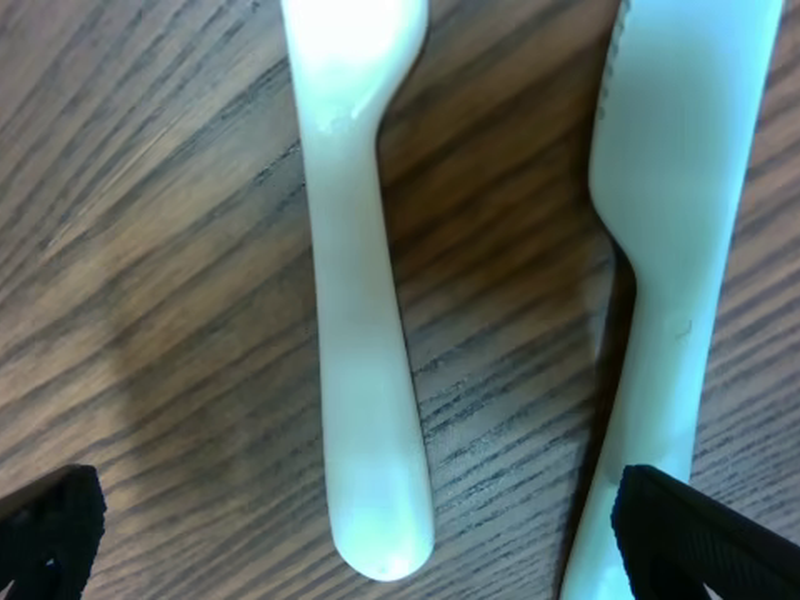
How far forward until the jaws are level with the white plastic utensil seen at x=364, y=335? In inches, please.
0.8in in the pointing direction.
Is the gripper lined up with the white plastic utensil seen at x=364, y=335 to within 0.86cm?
no
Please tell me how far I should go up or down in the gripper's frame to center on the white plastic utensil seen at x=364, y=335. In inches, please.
It's 0.8in up in the gripper's frame.
